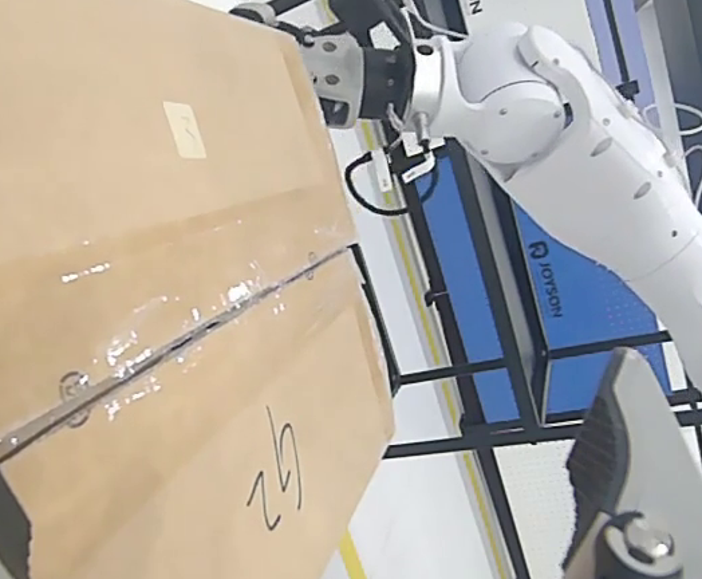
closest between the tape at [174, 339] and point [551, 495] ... the tape at [174, 339]
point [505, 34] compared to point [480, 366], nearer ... point [505, 34]
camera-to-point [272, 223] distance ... 28.8 centimetres
